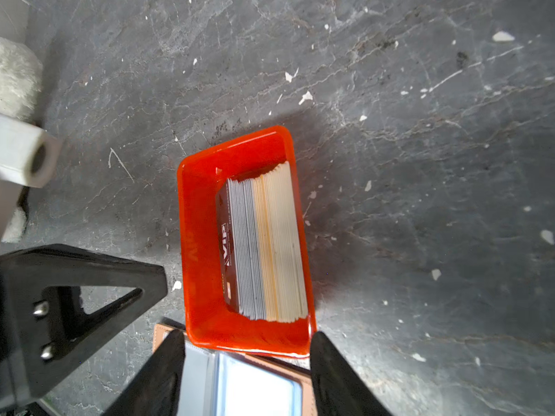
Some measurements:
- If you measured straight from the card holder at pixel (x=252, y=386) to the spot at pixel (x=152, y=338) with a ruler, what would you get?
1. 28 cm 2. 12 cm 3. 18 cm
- 2
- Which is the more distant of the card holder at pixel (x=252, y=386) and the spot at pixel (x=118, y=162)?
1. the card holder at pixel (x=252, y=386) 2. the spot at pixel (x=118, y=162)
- 2
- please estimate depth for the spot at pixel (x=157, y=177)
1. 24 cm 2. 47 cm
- 1
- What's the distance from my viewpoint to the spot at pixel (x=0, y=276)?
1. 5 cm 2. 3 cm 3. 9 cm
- 3
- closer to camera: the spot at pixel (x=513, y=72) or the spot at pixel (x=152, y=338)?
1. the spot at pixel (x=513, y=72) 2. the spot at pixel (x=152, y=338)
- 1
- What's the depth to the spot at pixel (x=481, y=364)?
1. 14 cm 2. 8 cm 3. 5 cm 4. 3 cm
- 1
